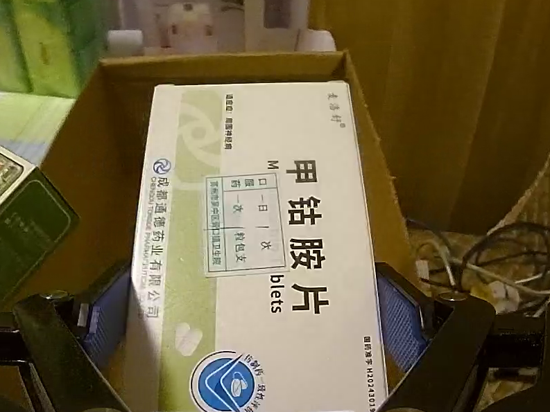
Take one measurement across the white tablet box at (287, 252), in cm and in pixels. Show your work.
Real size ≈ 6.0 cm
Endpoints: (135, 249), (372, 254)
Size in pixels = √((372 − 135)² + (254 − 249)²) = 237 px
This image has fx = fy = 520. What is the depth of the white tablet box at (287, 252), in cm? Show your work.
Depth = focal length × real size ÷ size in pixels = 520 × 6.0 ÷ 237 = 13.2 cm
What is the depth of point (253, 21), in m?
0.61
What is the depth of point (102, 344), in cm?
10.1
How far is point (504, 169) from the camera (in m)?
0.88
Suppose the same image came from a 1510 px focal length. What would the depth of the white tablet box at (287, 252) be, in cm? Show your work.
Depth = focal length × real size ÷ size in pixels = 1510 × 6.0 ÷ 237 = 38.2 cm
